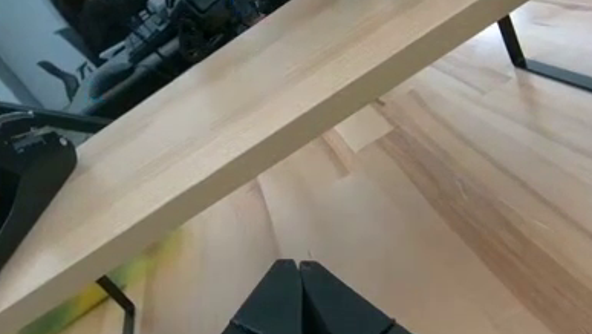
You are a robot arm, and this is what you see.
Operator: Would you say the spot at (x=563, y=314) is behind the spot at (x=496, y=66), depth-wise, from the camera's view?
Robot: no
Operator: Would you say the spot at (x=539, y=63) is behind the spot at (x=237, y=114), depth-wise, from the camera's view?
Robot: yes
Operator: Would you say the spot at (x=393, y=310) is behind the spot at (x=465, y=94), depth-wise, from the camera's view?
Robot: no
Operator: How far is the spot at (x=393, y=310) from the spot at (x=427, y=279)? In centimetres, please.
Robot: around 2.7 centimeters
